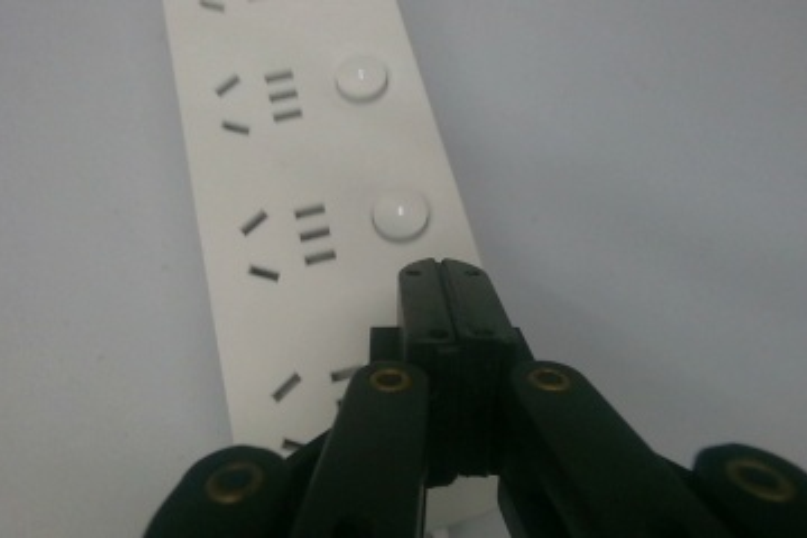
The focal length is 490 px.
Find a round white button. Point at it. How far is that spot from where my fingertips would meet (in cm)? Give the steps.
Where the fingertips would meet: at (423, 297), depth ≈ 11.2 cm
Round white button: at (400, 207), depth ≈ 12.1 cm
Ahead = object depth - fingertip depth = 12.1 - 11.2 = 0.9 cm
Right of the fingertips ≈ -0.5 cm
Down from the fingertips ≈ -2.2 cm
Straight-line distance = sqrt(ahead^2 + right^2 + down^2) = sqrt(0.9^2 + (-0.5)^2 + (-2.2)^2) = 2.4 cm
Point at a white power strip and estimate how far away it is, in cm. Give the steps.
Position in the image: (328, 202)
Edges: (199, 230), (456, 189)
Span in the image = sqrt((456 - 199)^2 + (230 - 189)^2) = 260 px
True span ≈ 6.5 cm
Depth = focal length * true span / span in the image = 490 * 6.5 / 260 = 12.2 cm
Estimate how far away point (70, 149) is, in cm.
16.1
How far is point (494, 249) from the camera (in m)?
0.152
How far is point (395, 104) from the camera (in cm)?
13.1
